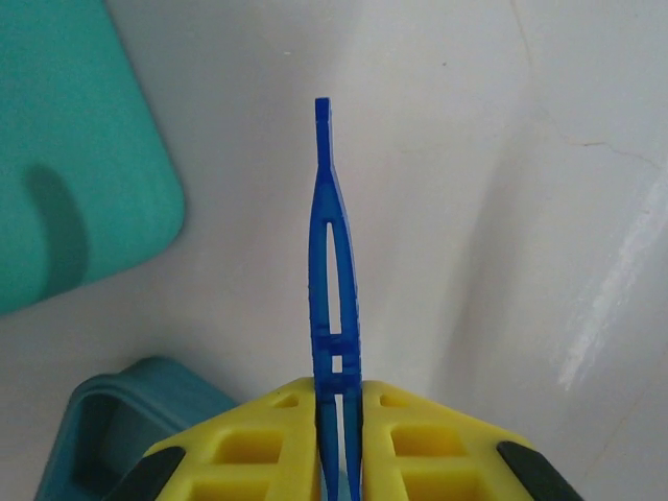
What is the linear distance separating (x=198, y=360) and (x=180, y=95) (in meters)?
0.101

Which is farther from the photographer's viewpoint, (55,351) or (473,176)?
(55,351)

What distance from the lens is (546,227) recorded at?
0.399 ft

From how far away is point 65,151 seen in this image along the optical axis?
0.339ft

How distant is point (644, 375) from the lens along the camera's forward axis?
123 mm

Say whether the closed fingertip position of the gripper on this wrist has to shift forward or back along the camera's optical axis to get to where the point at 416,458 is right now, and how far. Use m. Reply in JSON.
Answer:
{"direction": "back", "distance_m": 0.033}

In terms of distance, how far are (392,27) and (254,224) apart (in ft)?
0.254

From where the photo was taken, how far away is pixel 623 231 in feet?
0.382

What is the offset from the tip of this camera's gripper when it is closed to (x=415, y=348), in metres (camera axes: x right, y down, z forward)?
(0.026, -0.001, 0.047)

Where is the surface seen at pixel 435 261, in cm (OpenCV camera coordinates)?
(3.3, 0.4, 13.2)

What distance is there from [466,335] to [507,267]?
1.03 inches

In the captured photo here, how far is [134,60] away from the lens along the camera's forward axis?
0.144 m

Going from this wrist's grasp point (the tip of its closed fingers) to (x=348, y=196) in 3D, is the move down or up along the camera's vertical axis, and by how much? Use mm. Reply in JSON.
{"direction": "up", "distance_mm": 52}

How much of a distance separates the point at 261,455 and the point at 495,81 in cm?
11.3

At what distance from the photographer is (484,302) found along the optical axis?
131mm

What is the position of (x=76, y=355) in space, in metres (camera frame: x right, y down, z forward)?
(-0.116, 0.047, 0.182)

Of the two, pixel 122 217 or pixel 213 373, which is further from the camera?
pixel 213 373

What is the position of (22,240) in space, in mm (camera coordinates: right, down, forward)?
(-69, -2, 89)

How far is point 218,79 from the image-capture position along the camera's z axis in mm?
138

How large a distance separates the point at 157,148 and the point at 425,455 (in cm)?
12.4

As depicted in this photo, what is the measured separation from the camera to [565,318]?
0.412ft

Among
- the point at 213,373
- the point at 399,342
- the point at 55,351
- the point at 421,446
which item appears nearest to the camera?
the point at 421,446

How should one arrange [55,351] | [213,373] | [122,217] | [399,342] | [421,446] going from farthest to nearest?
[55,351]
[213,373]
[399,342]
[122,217]
[421,446]

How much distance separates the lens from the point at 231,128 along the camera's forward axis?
0.141 metres

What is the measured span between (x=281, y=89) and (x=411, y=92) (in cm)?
4.2

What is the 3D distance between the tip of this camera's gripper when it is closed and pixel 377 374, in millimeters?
55

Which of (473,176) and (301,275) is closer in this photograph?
(473,176)
